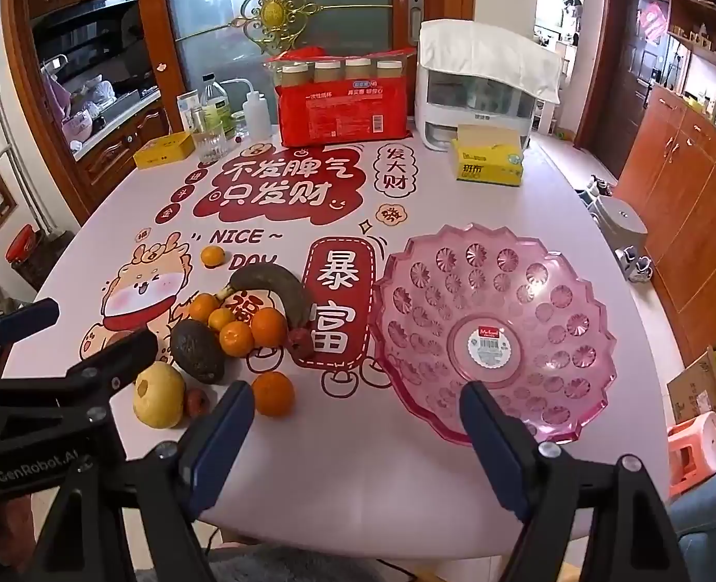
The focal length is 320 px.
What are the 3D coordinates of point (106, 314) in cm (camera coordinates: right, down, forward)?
(-40.1, 3.5, 38.8)

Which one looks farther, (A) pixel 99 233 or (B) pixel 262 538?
(A) pixel 99 233

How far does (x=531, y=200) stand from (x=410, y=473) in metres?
0.519

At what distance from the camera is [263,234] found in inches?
18.80

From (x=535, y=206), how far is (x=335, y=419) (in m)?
0.502

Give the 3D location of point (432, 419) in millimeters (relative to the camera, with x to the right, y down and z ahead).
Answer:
(59, 102, 233)

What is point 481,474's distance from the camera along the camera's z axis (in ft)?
0.841

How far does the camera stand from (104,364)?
0.306ft

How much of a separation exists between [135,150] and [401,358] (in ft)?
6.350

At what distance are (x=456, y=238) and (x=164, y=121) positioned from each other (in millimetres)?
2099

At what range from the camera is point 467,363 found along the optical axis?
32.9 cm

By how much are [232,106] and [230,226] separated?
1.483ft

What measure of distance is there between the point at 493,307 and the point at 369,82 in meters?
0.516

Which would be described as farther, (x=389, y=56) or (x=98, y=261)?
(x=389, y=56)

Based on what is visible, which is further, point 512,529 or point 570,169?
point 570,169

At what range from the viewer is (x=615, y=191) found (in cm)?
162.0

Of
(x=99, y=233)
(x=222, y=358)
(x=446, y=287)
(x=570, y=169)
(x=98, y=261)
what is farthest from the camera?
(x=570, y=169)

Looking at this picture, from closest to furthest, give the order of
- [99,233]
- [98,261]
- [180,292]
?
[180,292] < [98,261] < [99,233]

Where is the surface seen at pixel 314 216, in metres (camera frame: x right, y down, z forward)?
(-0.071, -0.121, 0.499)

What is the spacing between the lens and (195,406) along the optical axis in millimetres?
283

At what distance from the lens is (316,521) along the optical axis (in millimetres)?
235

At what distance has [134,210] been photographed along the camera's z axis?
56.2 centimetres

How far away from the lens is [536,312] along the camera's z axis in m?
0.346
